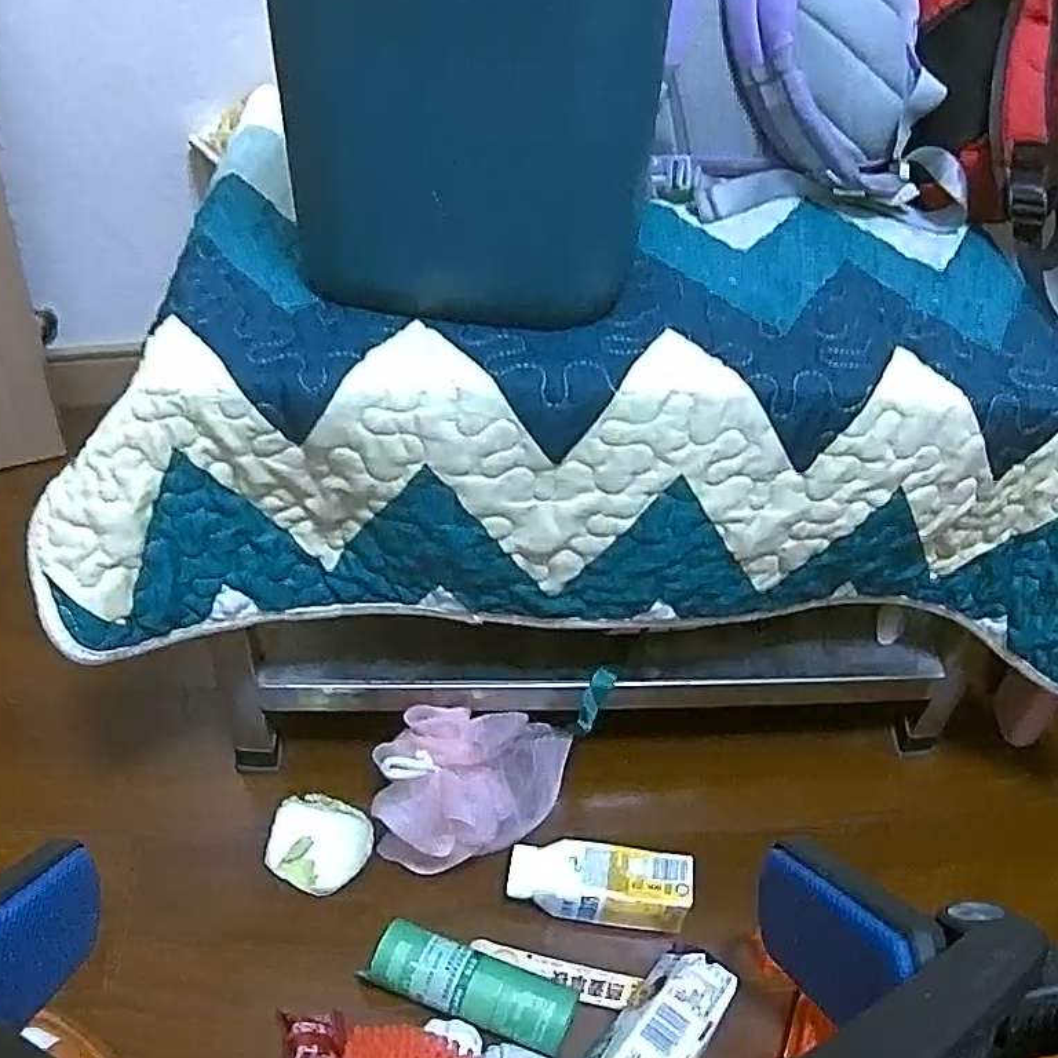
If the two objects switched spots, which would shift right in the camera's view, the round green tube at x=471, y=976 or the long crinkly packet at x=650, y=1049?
the round green tube
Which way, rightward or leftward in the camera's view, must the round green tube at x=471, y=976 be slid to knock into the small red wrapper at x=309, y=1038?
leftward
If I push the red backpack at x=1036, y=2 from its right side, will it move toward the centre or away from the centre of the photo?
toward the centre
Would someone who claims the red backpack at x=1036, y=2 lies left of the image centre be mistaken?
yes
